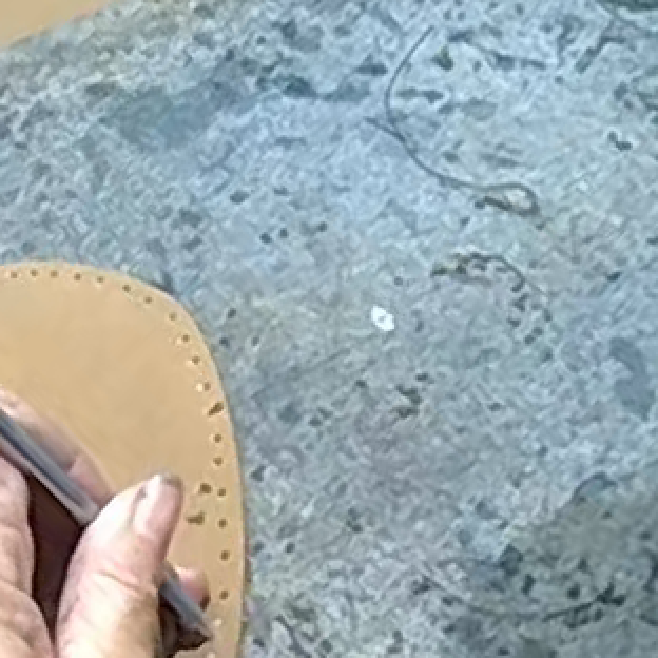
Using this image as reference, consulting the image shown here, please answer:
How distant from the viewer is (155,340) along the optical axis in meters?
0.338

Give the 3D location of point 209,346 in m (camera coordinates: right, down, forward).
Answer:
(-0.032, 0.005, 0.341)

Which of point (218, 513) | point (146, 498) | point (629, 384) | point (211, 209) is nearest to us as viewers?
point (146, 498)

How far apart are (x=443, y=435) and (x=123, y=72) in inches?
6.45

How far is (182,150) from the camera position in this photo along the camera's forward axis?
38.6cm

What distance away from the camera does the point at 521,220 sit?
0.371 m

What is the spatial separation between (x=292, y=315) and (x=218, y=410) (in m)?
0.039

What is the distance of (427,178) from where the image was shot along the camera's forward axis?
0.380m

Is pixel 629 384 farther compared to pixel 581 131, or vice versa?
pixel 581 131

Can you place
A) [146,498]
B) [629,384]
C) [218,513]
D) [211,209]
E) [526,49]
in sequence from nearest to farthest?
[146,498] < [218,513] < [629,384] < [211,209] < [526,49]

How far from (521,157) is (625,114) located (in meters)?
0.038

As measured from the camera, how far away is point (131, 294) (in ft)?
1.142

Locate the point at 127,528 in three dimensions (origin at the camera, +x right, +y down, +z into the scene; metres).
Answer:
(-0.039, 0.039, 0.248)

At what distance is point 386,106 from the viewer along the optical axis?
0.401m

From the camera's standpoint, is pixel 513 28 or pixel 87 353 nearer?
pixel 87 353

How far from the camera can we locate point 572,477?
0.318 metres

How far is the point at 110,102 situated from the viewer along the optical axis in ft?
1.303

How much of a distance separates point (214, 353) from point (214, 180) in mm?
64

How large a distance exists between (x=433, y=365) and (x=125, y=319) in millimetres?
83

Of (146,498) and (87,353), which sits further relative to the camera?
(87,353)

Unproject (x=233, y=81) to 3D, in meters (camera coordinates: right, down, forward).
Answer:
(-0.031, -0.079, 0.406)

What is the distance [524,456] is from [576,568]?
0.032 metres

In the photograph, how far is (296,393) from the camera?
0.332 meters
